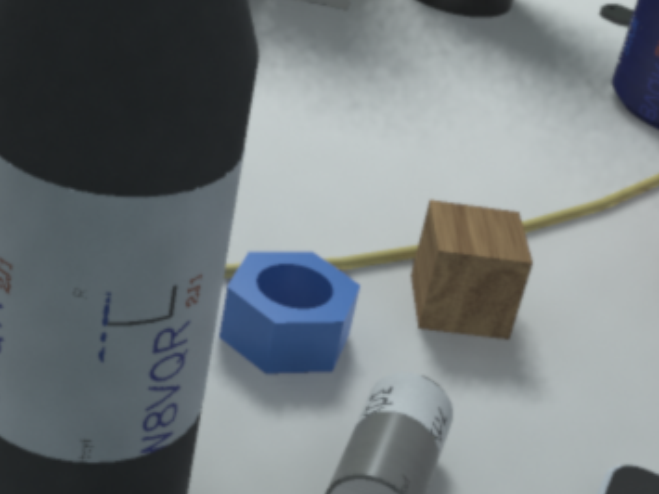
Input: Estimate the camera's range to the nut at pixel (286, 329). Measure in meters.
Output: ~0.438m
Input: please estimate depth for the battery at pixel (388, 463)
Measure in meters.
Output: ~0.381m
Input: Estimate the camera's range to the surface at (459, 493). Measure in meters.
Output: ~0.415m
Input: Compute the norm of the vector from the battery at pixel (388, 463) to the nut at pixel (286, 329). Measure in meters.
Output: ~0.072m
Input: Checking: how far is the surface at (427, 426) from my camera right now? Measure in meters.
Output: ~0.401m
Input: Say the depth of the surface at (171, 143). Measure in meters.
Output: ~0.298m
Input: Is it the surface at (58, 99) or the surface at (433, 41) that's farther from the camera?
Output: The surface at (433, 41)
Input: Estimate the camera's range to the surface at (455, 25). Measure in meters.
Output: ~0.706m
